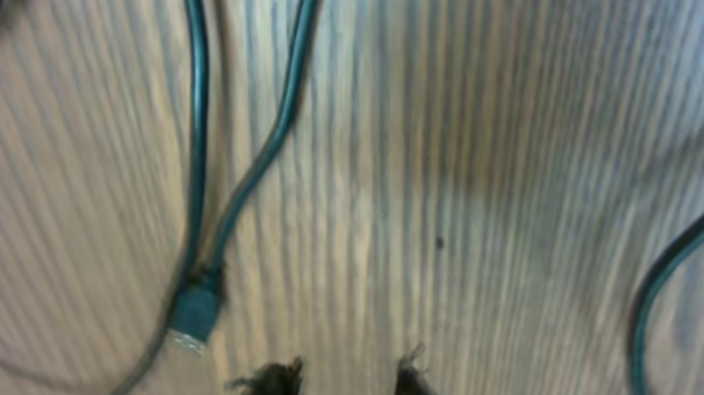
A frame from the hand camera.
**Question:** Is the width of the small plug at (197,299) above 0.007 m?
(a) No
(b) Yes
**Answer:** b

